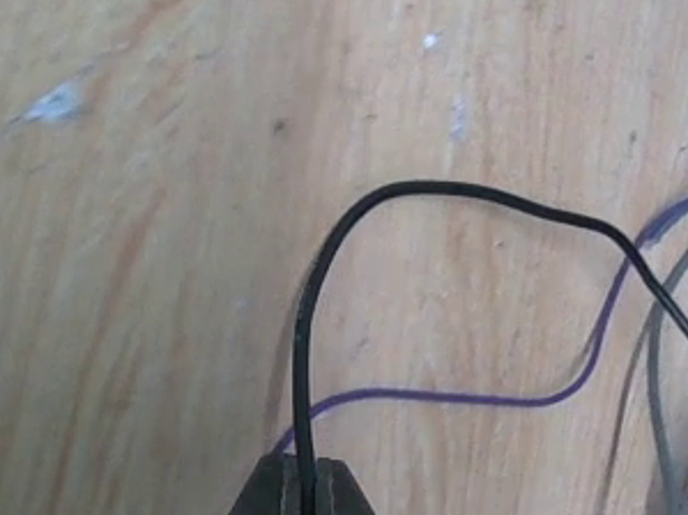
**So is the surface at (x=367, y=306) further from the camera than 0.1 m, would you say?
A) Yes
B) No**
A)

